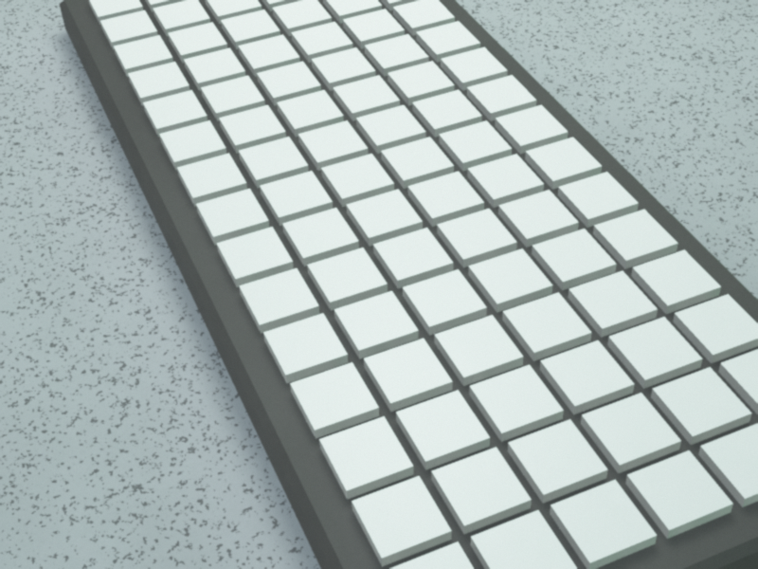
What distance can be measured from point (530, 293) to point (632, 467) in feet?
0.188

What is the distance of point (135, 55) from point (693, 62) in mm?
191

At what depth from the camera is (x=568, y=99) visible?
1.287 feet

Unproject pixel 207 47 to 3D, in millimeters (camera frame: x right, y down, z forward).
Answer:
(-58, -79, 392)

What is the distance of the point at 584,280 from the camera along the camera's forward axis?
0.303 metres

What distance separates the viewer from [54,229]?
0.350m

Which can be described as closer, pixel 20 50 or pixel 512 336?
pixel 512 336

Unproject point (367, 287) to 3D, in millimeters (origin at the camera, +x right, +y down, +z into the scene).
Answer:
(-3, 1, 301)

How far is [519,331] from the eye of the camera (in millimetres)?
288

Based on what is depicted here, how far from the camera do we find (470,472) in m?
0.256

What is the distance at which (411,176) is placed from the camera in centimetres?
33.5

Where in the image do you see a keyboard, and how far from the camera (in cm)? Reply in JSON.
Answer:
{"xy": [436, 288], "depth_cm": 30.0}

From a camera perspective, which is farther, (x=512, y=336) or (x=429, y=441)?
(x=512, y=336)

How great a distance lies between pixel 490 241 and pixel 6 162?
0.165m

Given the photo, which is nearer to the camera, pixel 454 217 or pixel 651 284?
pixel 651 284

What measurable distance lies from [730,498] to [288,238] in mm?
135

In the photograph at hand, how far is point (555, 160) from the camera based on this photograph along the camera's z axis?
0.339 metres

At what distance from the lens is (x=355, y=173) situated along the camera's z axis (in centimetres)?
33.8
